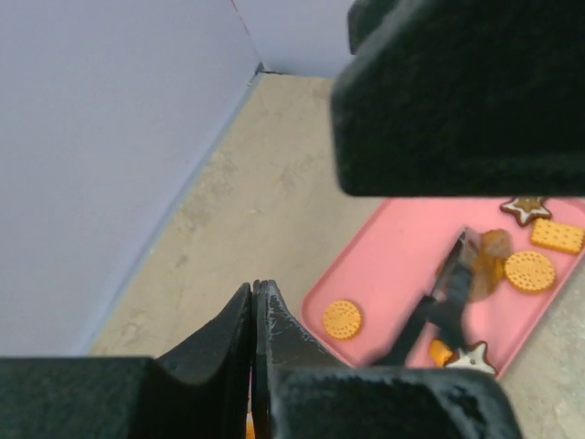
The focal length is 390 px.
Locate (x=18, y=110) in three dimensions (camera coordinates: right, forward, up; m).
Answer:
(-0.341, 0.474, 0.136)

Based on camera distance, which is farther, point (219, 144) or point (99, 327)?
point (219, 144)

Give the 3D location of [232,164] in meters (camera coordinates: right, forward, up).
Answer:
(-0.104, 0.680, 0.096)

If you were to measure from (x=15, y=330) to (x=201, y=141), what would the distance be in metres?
0.419

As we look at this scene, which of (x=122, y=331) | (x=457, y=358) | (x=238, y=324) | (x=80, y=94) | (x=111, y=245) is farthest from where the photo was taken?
(x=111, y=245)

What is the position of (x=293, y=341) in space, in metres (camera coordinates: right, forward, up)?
(0.000, 0.088, -0.027)

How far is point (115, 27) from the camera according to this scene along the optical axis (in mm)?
551

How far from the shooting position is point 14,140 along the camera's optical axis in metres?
0.477

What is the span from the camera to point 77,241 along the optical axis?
57.4cm

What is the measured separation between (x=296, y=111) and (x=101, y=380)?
0.692 m

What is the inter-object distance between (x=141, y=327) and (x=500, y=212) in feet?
1.687

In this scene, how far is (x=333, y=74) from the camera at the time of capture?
0.743 m

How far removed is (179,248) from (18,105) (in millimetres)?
289

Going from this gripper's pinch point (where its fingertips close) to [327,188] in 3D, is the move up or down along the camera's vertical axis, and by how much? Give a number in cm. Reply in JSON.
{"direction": "up", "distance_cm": 7.2}

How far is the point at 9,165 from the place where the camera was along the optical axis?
1.573ft

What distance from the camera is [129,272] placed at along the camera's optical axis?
25.32 inches

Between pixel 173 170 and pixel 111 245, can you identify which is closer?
pixel 111 245

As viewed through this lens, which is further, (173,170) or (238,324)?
(173,170)

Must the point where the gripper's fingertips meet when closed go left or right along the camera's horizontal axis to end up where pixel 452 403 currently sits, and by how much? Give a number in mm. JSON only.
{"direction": "right", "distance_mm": 25}

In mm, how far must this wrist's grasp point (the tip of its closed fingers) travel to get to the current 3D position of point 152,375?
110

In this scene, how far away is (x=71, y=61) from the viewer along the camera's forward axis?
51.3 cm

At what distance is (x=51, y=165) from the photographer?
0.520 m

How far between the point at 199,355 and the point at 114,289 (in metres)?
0.625

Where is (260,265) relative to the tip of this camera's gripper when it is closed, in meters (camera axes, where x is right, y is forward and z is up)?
(-0.033, 0.411, -0.039)

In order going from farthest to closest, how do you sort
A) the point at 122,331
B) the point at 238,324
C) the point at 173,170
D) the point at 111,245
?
the point at 173,170 > the point at 111,245 > the point at 122,331 > the point at 238,324

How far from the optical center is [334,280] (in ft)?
1.663

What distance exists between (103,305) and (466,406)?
684 millimetres
